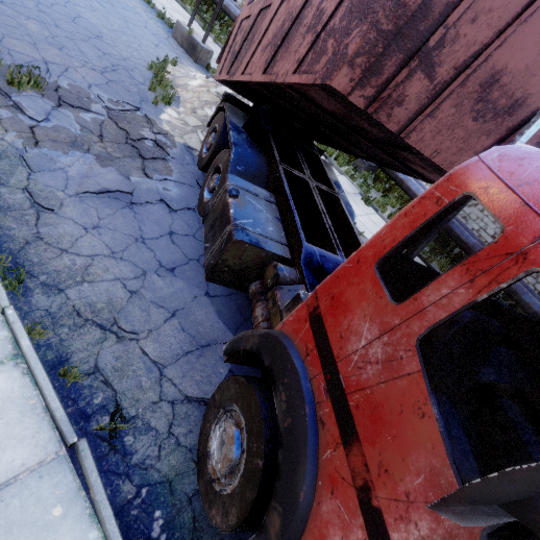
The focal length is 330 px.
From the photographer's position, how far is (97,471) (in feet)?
9.14

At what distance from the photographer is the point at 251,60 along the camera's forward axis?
18.0 feet

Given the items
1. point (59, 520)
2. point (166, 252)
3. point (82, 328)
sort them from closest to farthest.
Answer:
point (59, 520) < point (82, 328) < point (166, 252)

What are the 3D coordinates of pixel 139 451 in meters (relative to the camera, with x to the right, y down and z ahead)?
(-1.29, 1.79, 3.19)

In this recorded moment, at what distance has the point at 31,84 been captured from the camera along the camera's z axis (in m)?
5.63

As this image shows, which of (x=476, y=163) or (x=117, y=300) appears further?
(x=117, y=300)

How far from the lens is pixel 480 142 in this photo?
3.77 m

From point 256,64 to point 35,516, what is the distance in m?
6.02

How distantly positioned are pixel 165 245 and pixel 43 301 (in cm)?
201

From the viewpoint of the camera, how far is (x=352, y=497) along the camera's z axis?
1.76 metres

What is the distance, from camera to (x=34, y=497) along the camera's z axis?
100 inches

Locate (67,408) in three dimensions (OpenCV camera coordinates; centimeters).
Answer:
(-194, 132, 306)

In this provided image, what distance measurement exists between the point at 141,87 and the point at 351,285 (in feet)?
28.1

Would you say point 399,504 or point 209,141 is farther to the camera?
point 209,141

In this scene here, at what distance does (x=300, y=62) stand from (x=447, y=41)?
4.87 feet

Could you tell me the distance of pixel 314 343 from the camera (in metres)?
2.34

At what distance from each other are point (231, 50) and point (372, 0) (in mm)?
4974

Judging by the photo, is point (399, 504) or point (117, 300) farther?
point (117, 300)

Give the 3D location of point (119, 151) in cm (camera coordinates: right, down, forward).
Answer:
(-282, -220, 607)

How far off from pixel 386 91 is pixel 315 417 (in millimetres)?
2904

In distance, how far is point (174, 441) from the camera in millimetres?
3448

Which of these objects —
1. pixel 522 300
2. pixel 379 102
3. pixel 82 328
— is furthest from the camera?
pixel 522 300

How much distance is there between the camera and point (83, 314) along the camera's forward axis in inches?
147
